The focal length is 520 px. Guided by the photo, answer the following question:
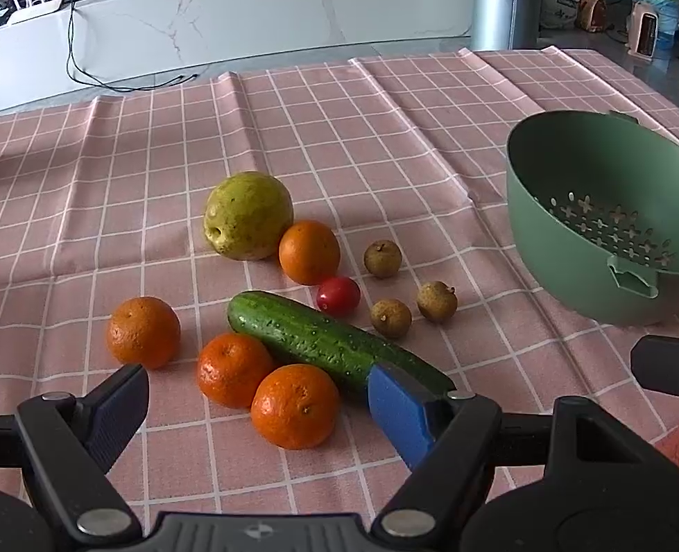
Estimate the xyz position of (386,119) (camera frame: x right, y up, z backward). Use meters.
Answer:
(0.053, 0.166, -0.537)

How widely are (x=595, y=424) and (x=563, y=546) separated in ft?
0.129

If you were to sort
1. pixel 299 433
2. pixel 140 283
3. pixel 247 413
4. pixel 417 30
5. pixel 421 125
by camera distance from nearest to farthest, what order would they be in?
pixel 299 433
pixel 247 413
pixel 140 283
pixel 421 125
pixel 417 30

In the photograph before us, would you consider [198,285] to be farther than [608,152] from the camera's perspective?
No

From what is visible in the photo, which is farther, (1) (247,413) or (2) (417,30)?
(2) (417,30)

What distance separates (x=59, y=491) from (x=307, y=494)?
0.692 ft

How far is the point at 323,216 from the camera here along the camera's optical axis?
41.1cm

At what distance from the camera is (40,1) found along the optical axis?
1443 millimetres

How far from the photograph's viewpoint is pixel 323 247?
0.344 meters

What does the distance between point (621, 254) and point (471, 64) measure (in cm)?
38.2

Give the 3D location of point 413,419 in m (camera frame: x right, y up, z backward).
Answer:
(0.017, -0.031, -0.110)

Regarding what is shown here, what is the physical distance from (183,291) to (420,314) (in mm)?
166

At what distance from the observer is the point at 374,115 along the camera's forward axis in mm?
544

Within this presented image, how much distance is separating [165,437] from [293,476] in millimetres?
77

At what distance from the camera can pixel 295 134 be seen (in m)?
0.511

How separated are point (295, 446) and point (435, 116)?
0.409 meters

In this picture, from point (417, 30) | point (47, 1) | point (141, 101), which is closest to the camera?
point (141, 101)

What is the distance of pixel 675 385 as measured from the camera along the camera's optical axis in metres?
0.141

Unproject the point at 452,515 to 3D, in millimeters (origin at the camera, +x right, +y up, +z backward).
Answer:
(17, -33, -66)

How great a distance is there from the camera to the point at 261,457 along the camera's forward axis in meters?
0.269

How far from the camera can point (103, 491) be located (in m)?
0.065

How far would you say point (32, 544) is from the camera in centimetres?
4.9
